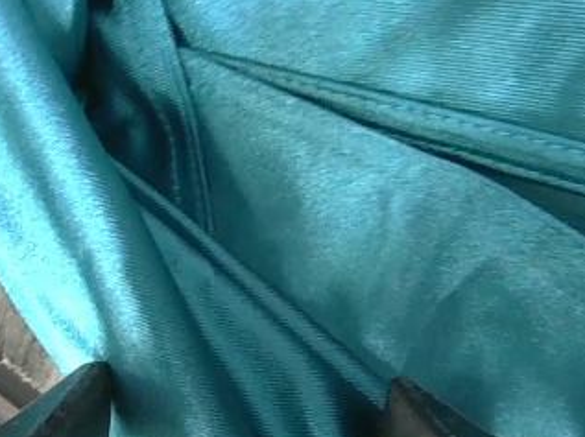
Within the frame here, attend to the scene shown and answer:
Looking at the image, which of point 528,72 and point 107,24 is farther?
point 107,24

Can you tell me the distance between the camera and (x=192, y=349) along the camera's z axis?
140mm

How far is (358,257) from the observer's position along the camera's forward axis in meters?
0.14

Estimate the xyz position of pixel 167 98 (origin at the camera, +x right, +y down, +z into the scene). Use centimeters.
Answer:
(-2.6, -2.4, 14.9)

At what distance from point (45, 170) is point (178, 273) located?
3.3 centimetres

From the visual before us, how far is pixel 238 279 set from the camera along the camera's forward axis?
5.89 inches

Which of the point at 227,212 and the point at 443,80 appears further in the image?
the point at 227,212

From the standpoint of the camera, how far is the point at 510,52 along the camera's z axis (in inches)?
4.93

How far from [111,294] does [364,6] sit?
0.229 feet

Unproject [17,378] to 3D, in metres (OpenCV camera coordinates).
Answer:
(-0.084, 0.049, 0.212)

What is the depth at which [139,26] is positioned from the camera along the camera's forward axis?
147mm

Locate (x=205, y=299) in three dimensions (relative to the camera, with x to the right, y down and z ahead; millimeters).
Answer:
(-18, 17, 148)

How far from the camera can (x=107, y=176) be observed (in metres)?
0.14

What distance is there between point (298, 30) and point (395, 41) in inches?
0.72

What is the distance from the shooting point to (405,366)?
5.79 inches

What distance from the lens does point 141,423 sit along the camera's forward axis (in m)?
0.14

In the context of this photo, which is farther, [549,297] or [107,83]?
[107,83]

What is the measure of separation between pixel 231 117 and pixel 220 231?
0.02 metres

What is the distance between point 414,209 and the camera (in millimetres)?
139

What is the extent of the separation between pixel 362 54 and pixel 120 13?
50mm

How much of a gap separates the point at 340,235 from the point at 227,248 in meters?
0.03
